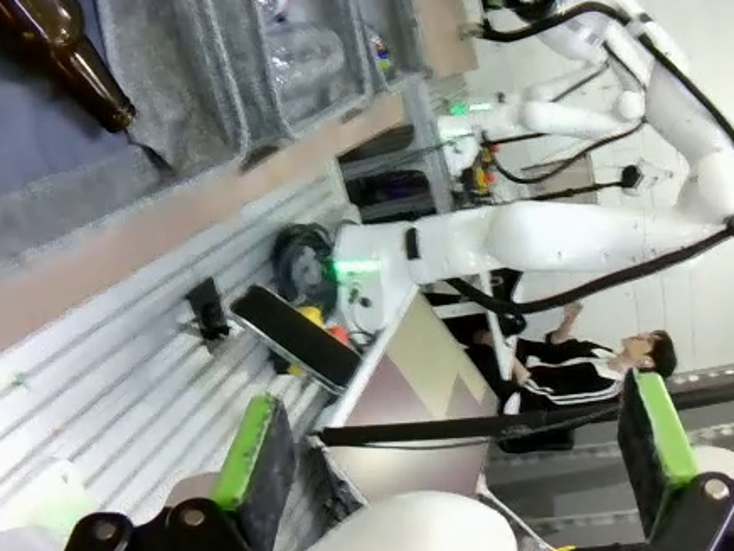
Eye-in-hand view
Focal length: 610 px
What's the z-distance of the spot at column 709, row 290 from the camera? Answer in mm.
About 2862 mm from the camera.
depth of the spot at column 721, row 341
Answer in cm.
Somewhere near 293.5 cm.
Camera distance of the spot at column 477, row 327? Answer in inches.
The camera is 85.2 in from the spot at column 477, row 327.
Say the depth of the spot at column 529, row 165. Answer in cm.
The spot at column 529, row 165 sits about 252.3 cm away.
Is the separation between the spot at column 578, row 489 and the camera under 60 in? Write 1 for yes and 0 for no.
0
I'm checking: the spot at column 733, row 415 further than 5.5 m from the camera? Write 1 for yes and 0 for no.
0
